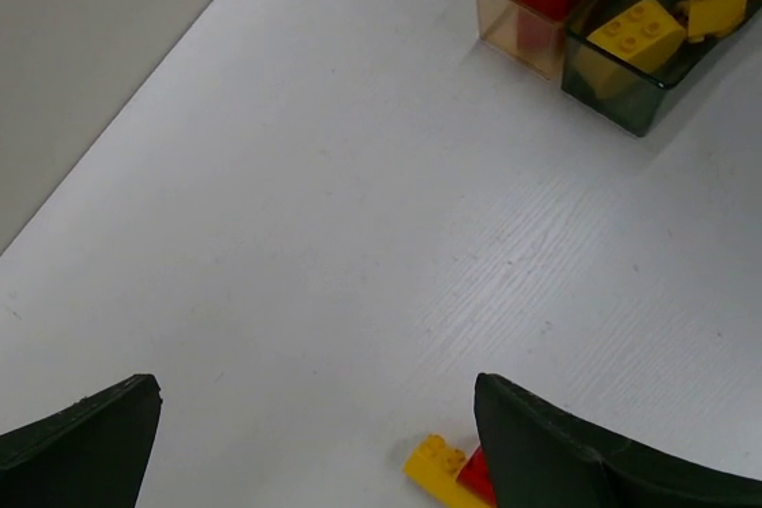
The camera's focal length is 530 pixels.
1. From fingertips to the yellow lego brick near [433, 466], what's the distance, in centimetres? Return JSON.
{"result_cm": 21.4}
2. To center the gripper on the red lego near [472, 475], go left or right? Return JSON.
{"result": "right"}
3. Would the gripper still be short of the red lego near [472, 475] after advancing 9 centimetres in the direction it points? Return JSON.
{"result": false}
